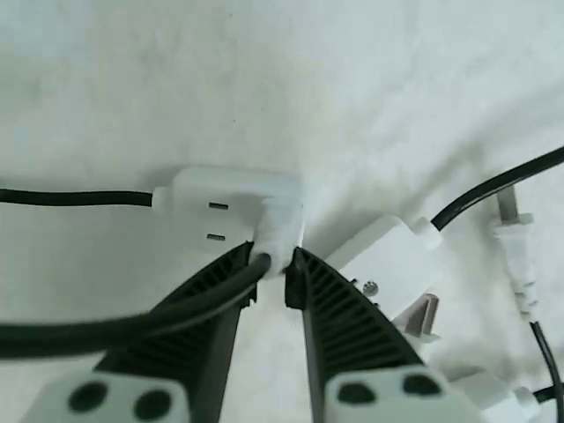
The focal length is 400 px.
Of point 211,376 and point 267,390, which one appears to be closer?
point 211,376

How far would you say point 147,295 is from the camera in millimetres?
180

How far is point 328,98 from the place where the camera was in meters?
0.162

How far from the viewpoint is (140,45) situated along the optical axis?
0.507 ft

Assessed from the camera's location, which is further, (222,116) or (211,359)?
(222,116)

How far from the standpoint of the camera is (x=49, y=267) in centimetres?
17.5

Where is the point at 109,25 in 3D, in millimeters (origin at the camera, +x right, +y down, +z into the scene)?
(-69, -71, 152)

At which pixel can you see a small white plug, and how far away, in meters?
(280,231), 0.136 meters

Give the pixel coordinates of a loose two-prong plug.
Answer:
(515, 242)

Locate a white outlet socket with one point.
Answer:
[225, 205]

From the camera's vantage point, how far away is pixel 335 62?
0.518ft

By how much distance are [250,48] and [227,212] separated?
65mm

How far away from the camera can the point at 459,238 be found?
0.178m

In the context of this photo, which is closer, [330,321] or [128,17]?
[330,321]

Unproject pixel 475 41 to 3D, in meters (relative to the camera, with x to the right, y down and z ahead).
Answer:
(0.072, -0.067, 0.157)

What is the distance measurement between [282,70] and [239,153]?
0.038 metres

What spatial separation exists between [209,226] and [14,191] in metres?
0.083

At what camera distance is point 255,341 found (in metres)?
0.185

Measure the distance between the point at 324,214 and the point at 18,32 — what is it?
140mm

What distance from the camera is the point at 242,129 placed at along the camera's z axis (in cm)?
16.4
